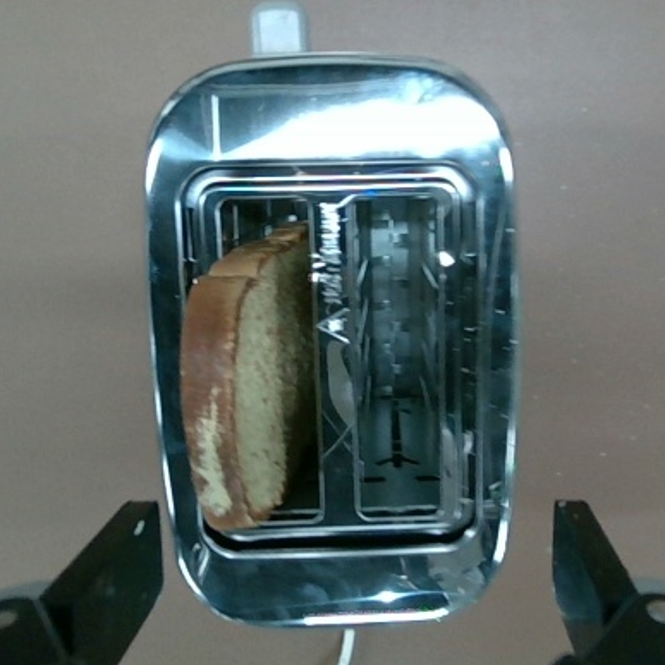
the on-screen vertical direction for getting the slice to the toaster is up
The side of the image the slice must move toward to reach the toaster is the right.
